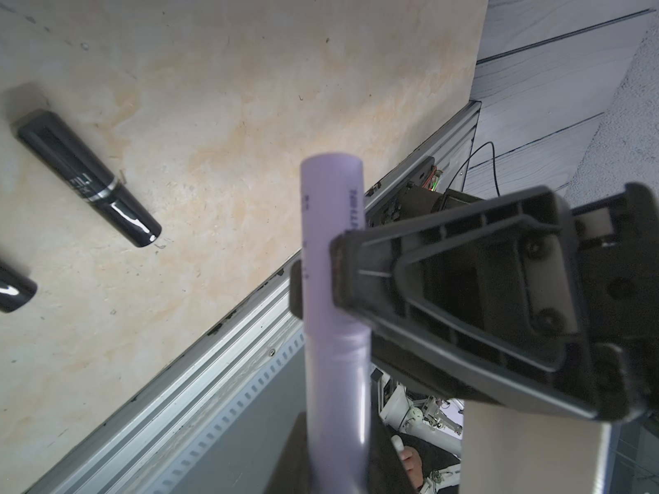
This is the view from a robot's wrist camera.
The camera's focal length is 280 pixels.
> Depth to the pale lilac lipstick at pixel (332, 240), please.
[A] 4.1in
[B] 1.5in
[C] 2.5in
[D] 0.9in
[C] 2.5in
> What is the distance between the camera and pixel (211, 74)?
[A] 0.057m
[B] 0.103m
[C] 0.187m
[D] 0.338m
[C] 0.187m
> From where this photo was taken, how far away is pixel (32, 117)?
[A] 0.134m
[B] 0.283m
[A] 0.134m
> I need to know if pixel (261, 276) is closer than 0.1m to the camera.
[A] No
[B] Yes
[A] No
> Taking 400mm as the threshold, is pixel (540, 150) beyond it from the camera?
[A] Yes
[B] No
[A] Yes
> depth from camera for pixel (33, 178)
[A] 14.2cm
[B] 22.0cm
[A] 14.2cm
